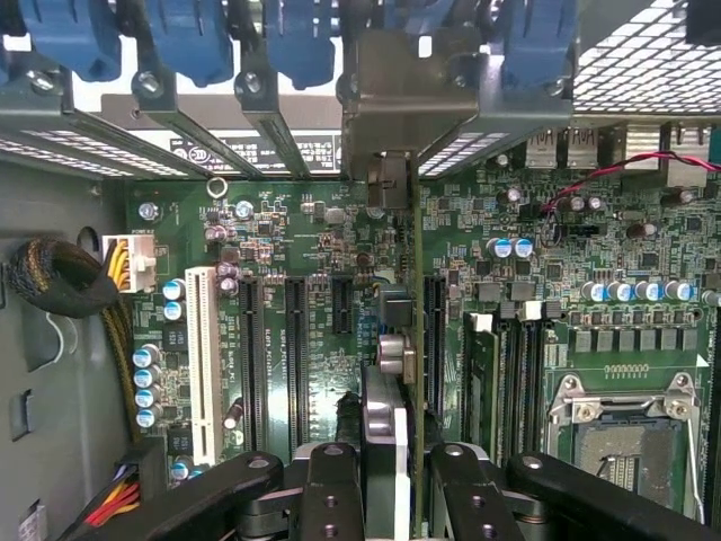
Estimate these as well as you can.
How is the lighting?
Bright enough to see clearly
Let me know the depth of the empty processor socket at (626, 422). I need it in meters. Digits only.
0.211
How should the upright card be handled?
Hold it by its edges
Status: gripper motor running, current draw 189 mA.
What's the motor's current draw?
The gripper motor is drawing 189 mA.
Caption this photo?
A black robotic gripper reaches over a green circuit board inside an open computer case.
